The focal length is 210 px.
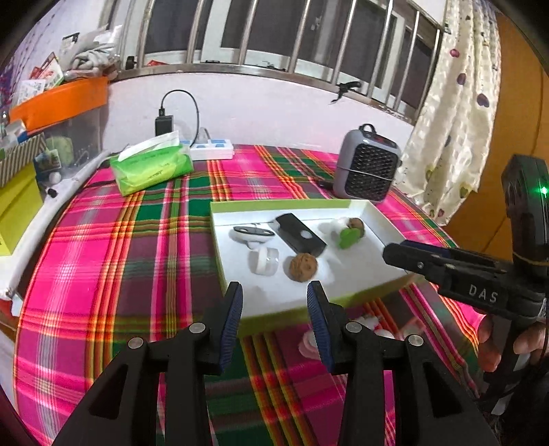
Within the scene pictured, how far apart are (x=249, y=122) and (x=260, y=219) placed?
1.263 ft

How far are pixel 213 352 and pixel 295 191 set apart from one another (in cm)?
31.9

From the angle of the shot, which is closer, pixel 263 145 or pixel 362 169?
pixel 362 169

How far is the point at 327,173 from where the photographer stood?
467 millimetres

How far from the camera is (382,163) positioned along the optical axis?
317mm

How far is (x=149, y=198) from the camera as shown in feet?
0.902

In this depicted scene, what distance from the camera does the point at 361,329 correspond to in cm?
7.3

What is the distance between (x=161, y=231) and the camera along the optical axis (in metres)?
0.229

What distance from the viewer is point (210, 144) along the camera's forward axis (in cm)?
41.7

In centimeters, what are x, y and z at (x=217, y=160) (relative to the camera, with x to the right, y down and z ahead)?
(-12.0, -15.4, 41.7)

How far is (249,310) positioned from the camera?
17.5 centimetres

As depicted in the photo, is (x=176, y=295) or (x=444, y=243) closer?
(x=176, y=295)

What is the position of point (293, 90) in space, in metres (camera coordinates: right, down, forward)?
(0.053, -0.392, 0.485)

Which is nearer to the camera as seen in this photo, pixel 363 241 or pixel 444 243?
pixel 363 241

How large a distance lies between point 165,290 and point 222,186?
0.648 feet

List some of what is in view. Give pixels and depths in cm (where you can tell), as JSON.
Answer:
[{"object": "white power strip", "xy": [211, 151], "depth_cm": 40.4}, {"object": "white ring", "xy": [264, 261]}, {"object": "green tissue pack", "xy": [151, 168], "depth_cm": 28.6}, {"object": "grey heater", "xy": [365, 172], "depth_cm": 32.9}]

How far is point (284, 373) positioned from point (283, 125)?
23.01 inches

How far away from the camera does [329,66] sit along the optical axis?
50.9 cm
